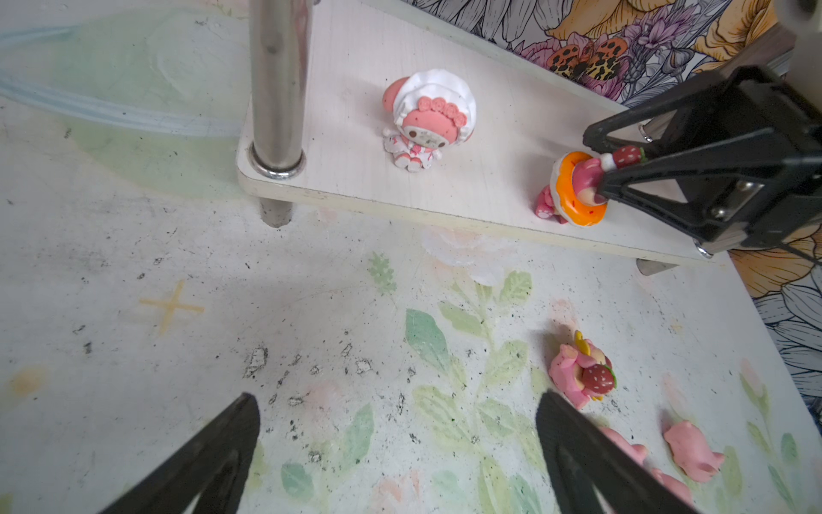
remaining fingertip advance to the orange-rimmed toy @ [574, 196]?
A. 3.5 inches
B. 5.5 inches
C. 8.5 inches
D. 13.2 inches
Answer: B.
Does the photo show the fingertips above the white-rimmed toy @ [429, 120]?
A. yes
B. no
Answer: B.
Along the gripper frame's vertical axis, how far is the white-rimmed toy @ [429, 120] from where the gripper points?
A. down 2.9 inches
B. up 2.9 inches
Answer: B.
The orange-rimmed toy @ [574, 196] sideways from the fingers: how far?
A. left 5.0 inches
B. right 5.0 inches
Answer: B.
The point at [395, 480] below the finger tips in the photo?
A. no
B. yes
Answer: B.
